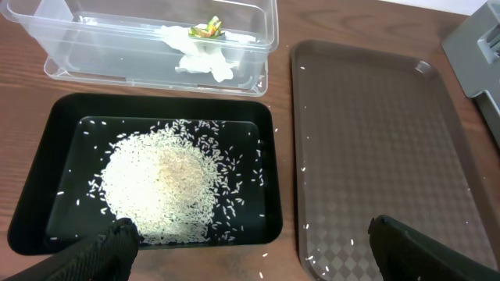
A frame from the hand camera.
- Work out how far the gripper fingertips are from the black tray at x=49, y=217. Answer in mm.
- about 297 millimeters
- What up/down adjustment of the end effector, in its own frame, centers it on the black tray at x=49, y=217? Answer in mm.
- 129 millimeters down
